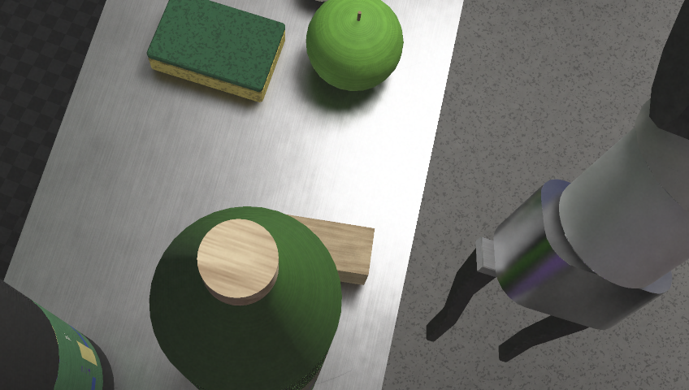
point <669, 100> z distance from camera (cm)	33.8
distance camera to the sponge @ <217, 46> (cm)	65.4
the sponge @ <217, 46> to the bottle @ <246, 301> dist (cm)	37.4
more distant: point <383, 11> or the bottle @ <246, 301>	point <383, 11>
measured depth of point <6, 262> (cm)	134.8
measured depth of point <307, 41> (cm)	64.4
